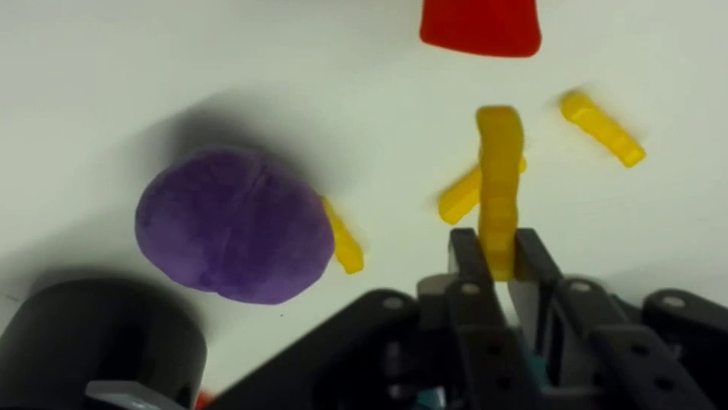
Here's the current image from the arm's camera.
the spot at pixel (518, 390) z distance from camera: 8.7 centimeters
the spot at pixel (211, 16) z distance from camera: 22.8 centimeters
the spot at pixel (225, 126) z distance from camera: 26.3 centimeters
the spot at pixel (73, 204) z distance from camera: 29.1 centimeters
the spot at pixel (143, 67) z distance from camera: 24.1 centimeters
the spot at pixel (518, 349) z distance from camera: 9.7 centimeters
